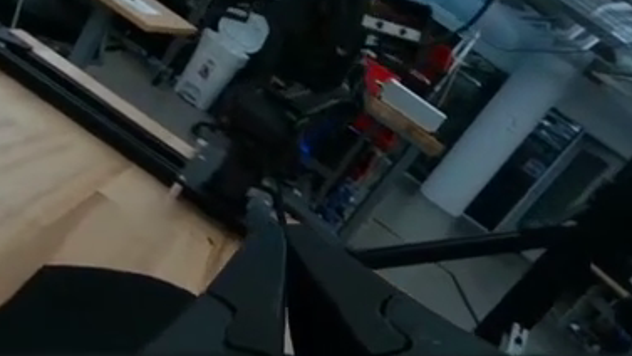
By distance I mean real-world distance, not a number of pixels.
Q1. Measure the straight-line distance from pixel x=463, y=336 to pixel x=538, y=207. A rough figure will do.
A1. Approximately 540cm

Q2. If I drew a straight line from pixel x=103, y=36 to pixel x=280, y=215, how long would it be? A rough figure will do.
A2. Approximately 185cm

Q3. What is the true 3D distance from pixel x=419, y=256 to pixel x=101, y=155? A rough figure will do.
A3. Approximately 40cm

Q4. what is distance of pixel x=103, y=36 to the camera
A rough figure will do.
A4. Approximately 220cm

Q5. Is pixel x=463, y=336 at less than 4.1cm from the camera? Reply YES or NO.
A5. NO

